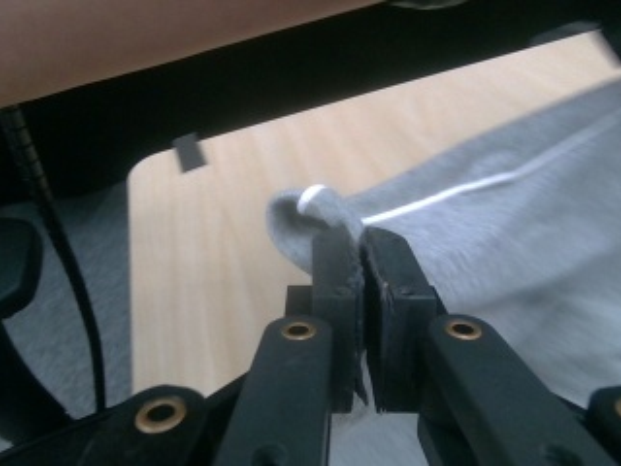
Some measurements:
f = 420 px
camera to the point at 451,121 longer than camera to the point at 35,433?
no

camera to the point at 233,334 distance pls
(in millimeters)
246 millimetres

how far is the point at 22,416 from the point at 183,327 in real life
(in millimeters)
263 millimetres

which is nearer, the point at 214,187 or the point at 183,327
the point at 183,327

